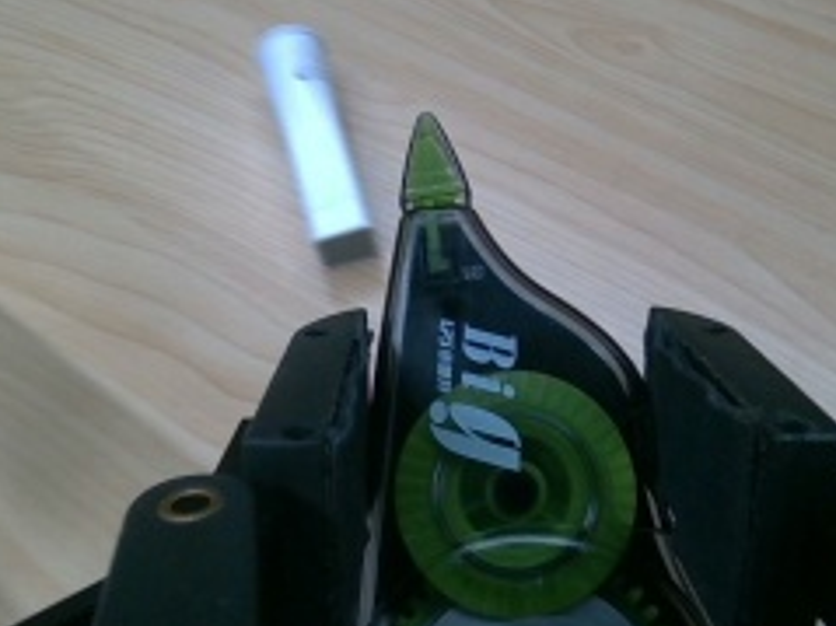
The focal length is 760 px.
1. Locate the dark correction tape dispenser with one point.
<498, 473>
